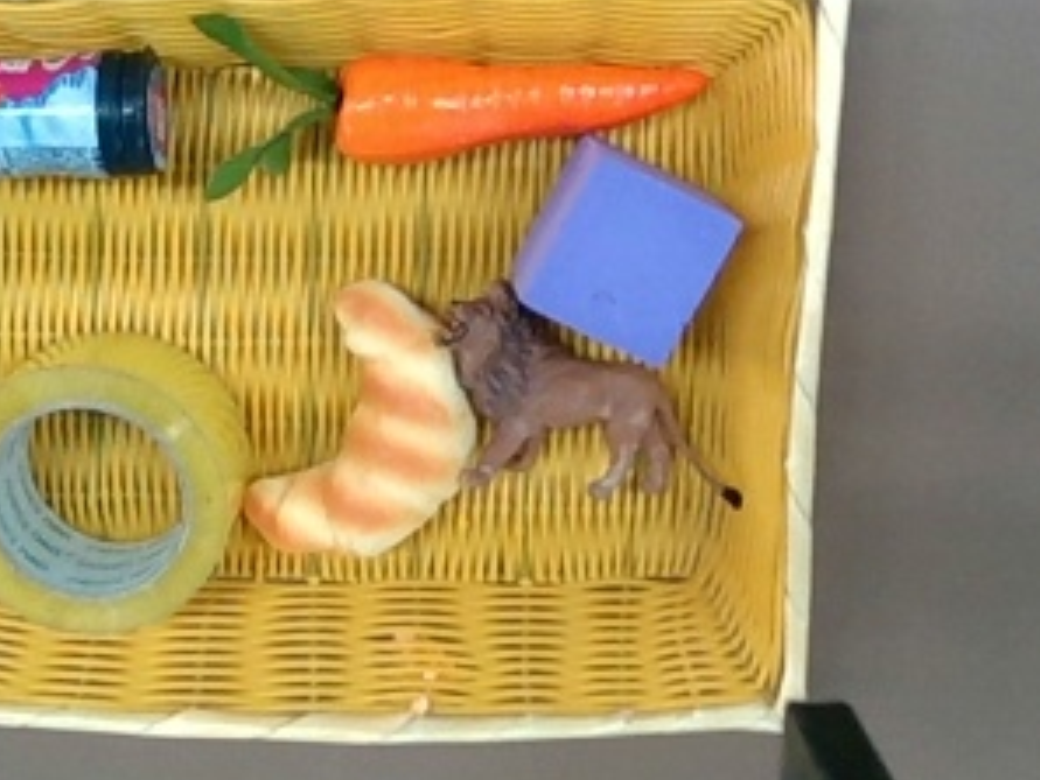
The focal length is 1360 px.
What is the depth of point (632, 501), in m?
0.56
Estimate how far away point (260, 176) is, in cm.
54.6
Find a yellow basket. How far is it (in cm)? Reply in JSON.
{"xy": [551, 610], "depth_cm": 56.1}
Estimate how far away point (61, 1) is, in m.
0.47
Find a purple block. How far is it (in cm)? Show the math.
Location: (621, 260)
Edge pixels: (539, 211), (705, 294)
Size in pixels = sqrt((705 - 539)^2 + (294 - 211)^2) = 186 px
Real size ≈ 6.7 cm
Distance = focal length * real size / size in pixels = 1360 * 6.7 / 186 = 49.0 cm
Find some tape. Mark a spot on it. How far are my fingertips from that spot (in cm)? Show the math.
Where the fingertips would meet: at (395, 732), depth ≈ 16.4 cm
Tape: at (75, 582), depth ≈ 55.8 cm
Ahead = object depth - fingertip depth = 55.8 - 16.4 = 39.4 cm
Right of the fingertips ≈ -15.8 cm
Down from the fingertips ≈ 8.2 cm
Total distance = sqrt(ahead^2 + right^2 + down^2) = sqrt(39.4^2 + (-15.8)^2 + 8.2^2) = 43.2 cm
